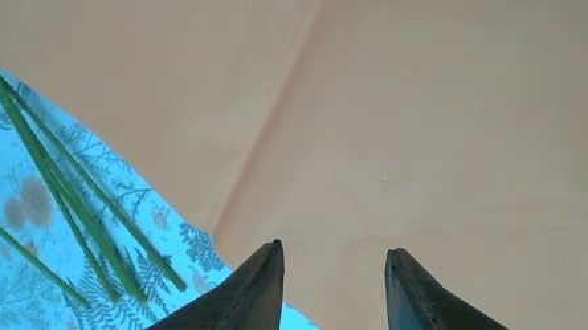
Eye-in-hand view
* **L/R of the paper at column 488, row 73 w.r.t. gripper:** right
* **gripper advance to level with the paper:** 12.9 cm
